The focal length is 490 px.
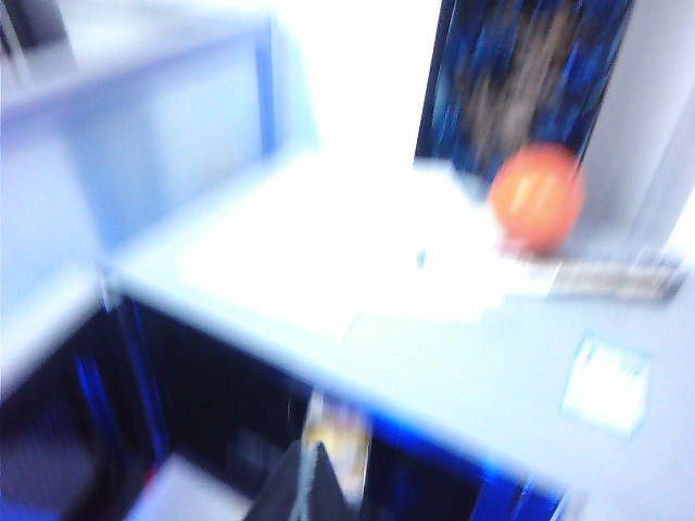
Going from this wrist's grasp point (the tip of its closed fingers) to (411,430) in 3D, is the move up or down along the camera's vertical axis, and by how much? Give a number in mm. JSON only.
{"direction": "down", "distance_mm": 70}

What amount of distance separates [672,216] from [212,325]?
538mm

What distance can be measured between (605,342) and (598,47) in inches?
15.61

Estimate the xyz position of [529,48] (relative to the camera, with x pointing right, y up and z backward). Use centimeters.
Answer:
(21.8, 26.2, -61.8)

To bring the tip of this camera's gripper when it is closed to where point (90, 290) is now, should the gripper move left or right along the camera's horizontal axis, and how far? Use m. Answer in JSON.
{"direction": "left", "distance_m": 0.192}

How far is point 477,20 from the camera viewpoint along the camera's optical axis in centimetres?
62.1

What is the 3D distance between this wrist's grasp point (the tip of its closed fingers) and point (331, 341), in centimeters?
25.7

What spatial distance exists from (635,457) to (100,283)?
38.6 centimetres

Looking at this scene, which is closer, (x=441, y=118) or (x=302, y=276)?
(x=302, y=276)

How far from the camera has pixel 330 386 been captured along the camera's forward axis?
0.322 metres

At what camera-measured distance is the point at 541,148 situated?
63.6cm

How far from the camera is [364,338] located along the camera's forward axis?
356 mm

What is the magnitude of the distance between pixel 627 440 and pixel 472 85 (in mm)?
485

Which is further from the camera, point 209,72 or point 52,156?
point 209,72

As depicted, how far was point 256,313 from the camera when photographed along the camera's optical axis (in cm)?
36.9

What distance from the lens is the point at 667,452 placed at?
0.296 m

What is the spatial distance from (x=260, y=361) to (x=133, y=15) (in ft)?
2.618

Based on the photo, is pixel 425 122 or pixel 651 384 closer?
pixel 651 384

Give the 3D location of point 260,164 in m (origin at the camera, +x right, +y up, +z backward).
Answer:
(-0.164, 0.166, -0.866)

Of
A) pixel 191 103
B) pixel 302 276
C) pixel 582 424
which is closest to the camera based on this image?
pixel 582 424

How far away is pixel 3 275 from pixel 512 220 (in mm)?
476

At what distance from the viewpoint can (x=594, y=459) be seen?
289 millimetres

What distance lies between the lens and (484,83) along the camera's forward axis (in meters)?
0.644

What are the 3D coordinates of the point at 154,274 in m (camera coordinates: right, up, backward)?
(-0.159, -0.012, -0.397)

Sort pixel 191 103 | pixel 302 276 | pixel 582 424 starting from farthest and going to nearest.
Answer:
pixel 191 103 > pixel 302 276 > pixel 582 424

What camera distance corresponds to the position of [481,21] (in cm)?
62.0

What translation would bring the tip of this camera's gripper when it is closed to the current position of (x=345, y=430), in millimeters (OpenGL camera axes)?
(4, -71, -215)
